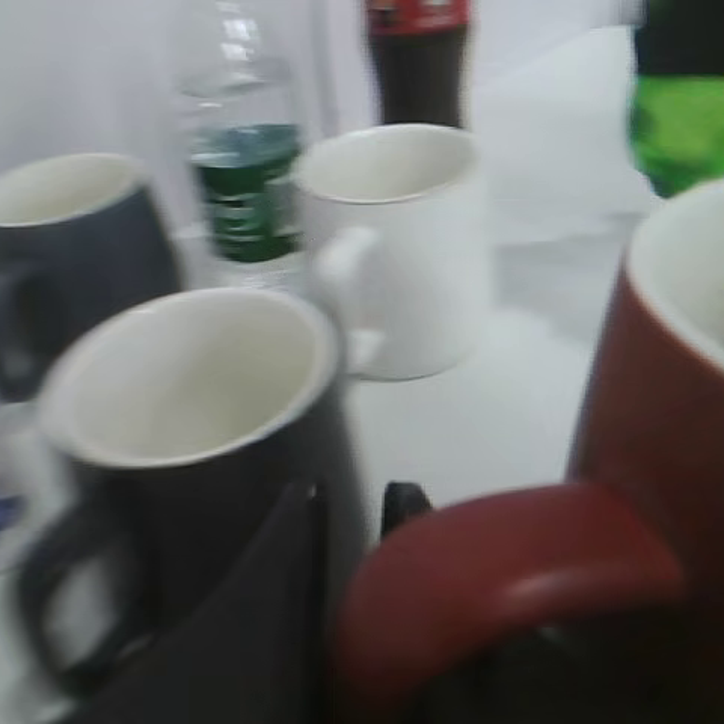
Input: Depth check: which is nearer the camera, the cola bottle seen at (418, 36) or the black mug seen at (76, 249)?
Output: the black mug
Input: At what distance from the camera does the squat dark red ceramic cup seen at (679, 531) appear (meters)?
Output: 0.072 m
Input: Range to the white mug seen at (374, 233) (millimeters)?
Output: 278 mm
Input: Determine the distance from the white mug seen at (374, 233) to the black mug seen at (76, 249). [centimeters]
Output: 12.5 cm
